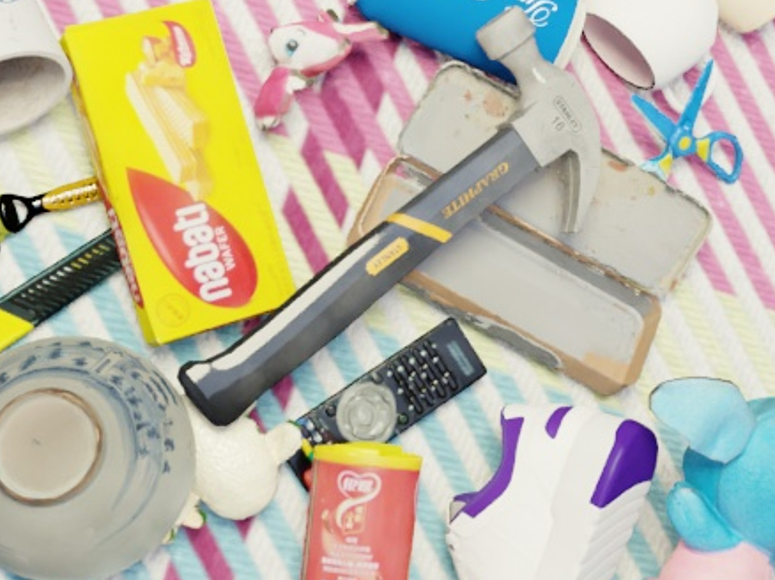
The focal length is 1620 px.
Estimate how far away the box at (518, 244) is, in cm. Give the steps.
Edges: (386, 163), (661, 316)
Physical size ≈ 20.9 cm
Apparent size = √((661 − 386)² + (316 − 163)²) = 315 px
Depth = focal length × physical size ÷ apparent size = 1620 × 20.9 ÷ 315 = 107.5 cm
